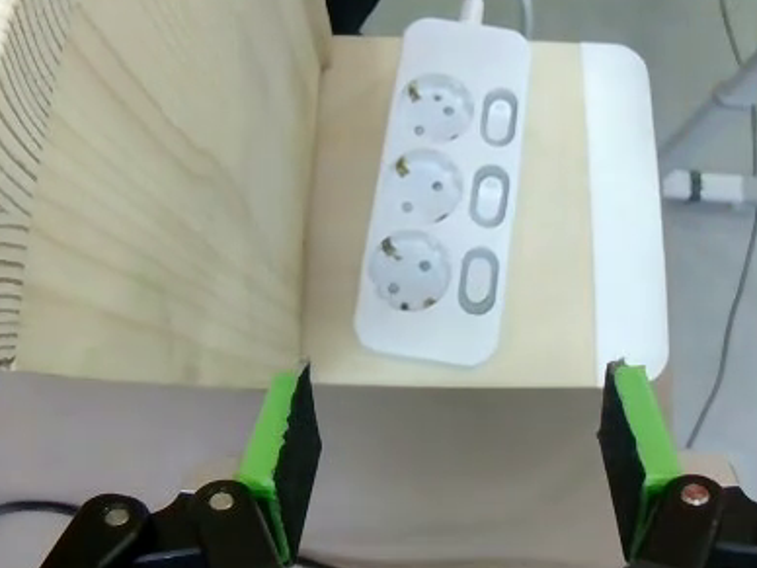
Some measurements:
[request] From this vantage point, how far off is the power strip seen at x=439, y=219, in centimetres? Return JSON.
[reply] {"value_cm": 34.0}
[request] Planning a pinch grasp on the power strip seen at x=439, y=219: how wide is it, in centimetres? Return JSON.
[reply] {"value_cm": 6.8}
